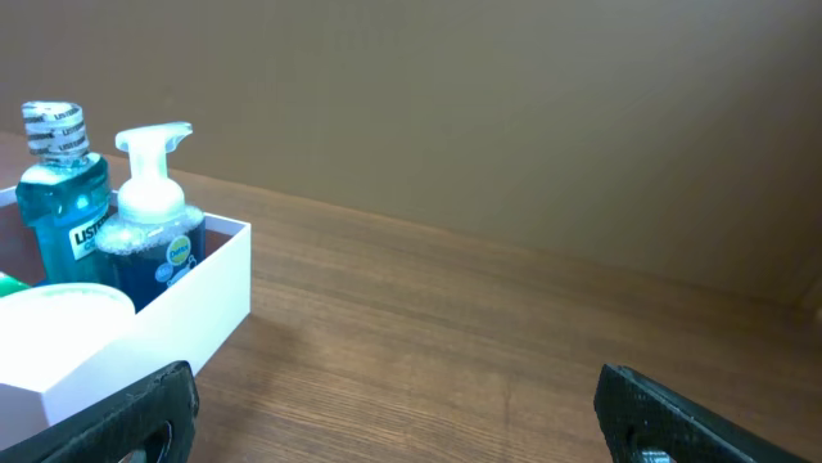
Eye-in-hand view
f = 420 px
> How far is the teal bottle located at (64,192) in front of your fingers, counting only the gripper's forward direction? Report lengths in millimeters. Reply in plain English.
The fingertips would come level with the teal bottle located at (64,192) after a forward move of 189 mm.
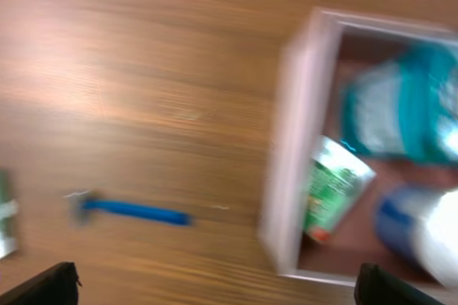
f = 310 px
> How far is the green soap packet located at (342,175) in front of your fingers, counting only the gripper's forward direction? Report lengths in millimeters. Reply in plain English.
The fingertips would come level with the green soap packet located at (342,175) after a forward move of 187 mm.
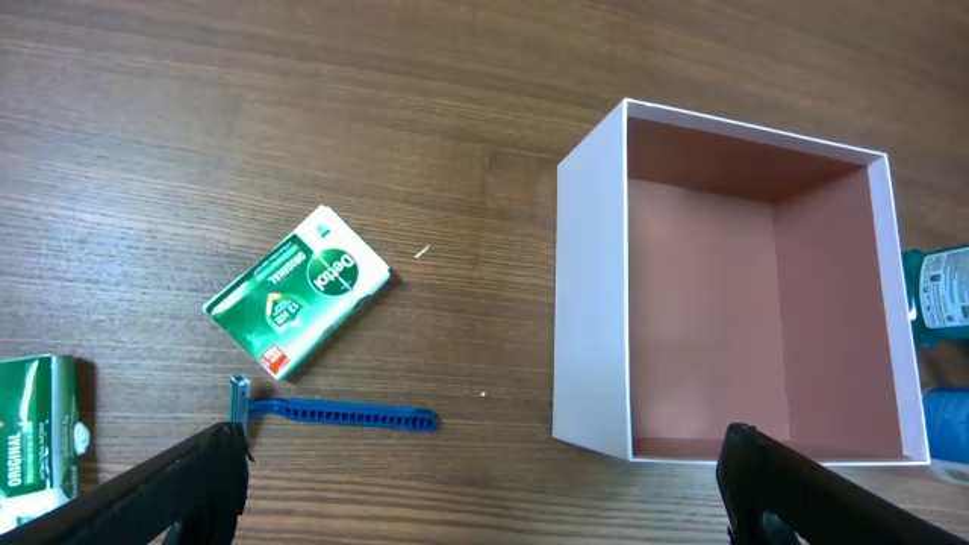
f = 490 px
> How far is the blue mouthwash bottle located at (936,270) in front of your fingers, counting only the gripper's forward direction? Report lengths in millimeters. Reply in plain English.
The fingertips would come level with the blue mouthwash bottle located at (936,270) after a forward move of 253 mm.
